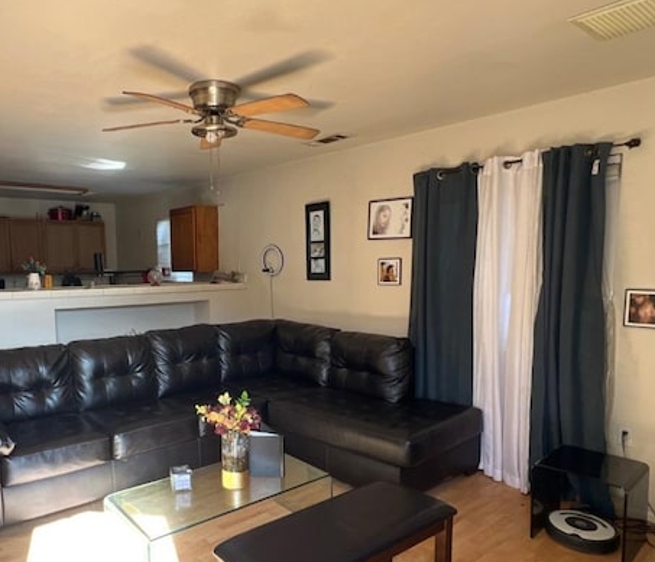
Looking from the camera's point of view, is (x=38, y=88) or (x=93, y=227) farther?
(x=93, y=227)

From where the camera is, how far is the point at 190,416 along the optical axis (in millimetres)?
3350

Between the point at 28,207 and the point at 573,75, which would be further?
the point at 28,207

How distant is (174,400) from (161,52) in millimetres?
2276

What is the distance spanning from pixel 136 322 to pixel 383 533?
4467 millimetres

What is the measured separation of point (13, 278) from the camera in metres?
7.49

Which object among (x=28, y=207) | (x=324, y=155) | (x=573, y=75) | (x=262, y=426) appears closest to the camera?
(x=573, y=75)

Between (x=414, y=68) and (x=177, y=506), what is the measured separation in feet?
7.83

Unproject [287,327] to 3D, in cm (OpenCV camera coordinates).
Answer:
(-35, 42, 456)

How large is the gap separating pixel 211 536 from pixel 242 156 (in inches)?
132

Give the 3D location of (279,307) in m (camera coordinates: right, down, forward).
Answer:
(-0.49, 0.28, 5.42)

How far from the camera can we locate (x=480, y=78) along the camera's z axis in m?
2.81

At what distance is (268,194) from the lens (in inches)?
215

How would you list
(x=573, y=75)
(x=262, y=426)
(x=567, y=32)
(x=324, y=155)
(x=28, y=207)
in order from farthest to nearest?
1. (x=28, y=207)
2. (x=324, y=155)
3. (x=262, y=426)
4. (x=573, y=75)
5. (x=567, y=32)

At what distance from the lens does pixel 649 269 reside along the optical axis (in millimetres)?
2791

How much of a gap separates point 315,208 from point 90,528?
10.3 feet

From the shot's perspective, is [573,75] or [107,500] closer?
[107,500]

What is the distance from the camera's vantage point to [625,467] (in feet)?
8.47

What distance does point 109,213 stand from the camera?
8.34 meters

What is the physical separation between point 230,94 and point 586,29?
5.62ft

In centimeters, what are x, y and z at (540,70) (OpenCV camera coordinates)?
(108, -106, 268)

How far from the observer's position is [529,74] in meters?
2.74

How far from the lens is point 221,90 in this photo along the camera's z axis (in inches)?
110
